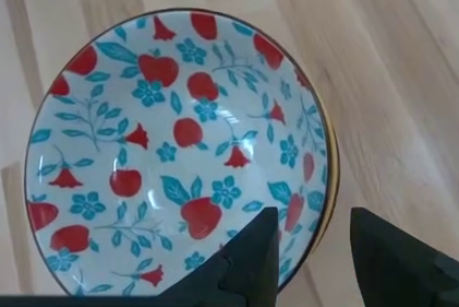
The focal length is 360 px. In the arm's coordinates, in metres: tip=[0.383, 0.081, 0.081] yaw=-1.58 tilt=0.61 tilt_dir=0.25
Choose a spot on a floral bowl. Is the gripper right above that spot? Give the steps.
Floral bowl: pixel (183, 136)
Going straight down, the gripper lands at: (316, 220)
Gap right in the picture ≈ -0.066 m
Gap up in the picture ≈ 0.041 m
Picture right, in the arm's axes = (cos(yaw), sin(yaw)) = (cos(-1.58), sin(-1.58)) = (-0.009, -1.000)
Picture up, in the arm's axes = (-sin(yaw), cos(yaw)) = (1.000, -0.009)
Move = gap right × picture right + gap up × picture up = -0.066 × (-0.009, -1.000) + 0.041 × (1.000, -0.009) = (0.042, 0.066) m
Target = tip + move = (0.383, 0.081) + (0.042, 0.066) = (0.425, 0.147) m
Distance to move = √(0.042² + 0.066²) = 0.078 m
Lined up (within 0.02 m)? 0.078 ≥ 0.02, so no
